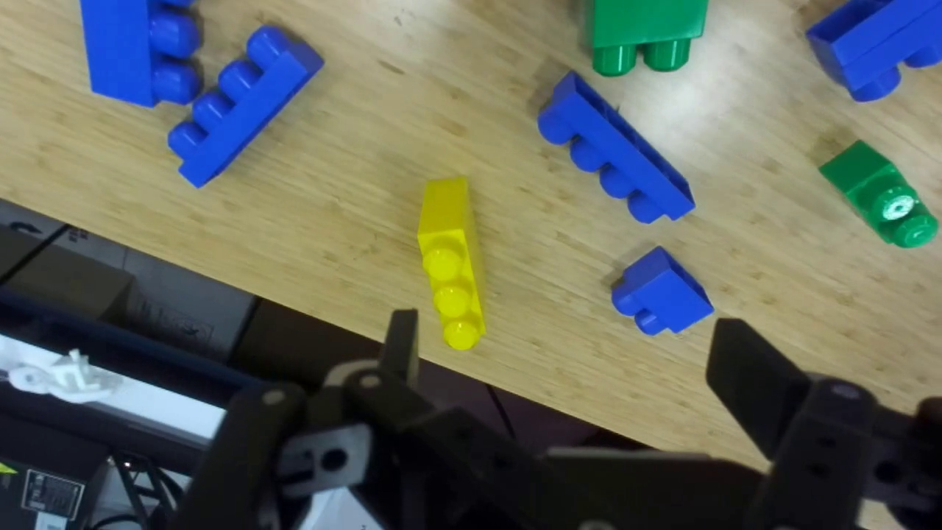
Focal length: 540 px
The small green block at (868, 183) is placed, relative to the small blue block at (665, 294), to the right in this shot.
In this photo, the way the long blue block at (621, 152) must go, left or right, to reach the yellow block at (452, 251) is left.
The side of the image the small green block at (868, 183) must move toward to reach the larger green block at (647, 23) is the left.
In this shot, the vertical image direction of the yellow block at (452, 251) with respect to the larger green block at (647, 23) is down.
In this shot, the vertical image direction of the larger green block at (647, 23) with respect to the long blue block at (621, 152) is up.
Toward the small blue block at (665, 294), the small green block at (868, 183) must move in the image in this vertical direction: down.
